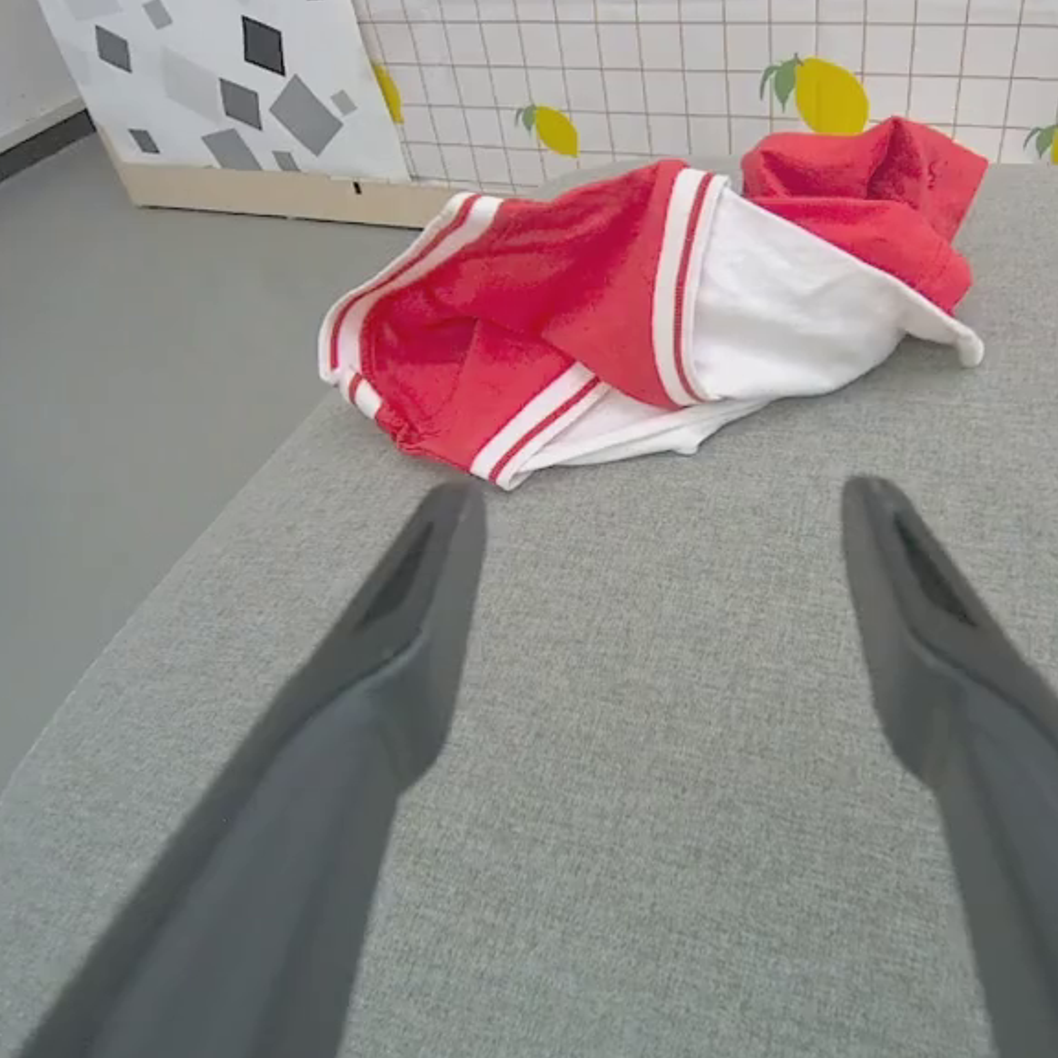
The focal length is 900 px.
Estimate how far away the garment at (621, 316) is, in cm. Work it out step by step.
Physical span ≈ 24.8 cm
Endpoints: (319, 372), (957, 254)
Apparent span = √((957 − 319)² + (372 − 254)²) = 649 px
Depth = focal length × physical span / apparent span = 900 × 24.8 / 649 = 34.4 cm
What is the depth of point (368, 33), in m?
1.110
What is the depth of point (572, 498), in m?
0.312
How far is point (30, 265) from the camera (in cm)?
142.2
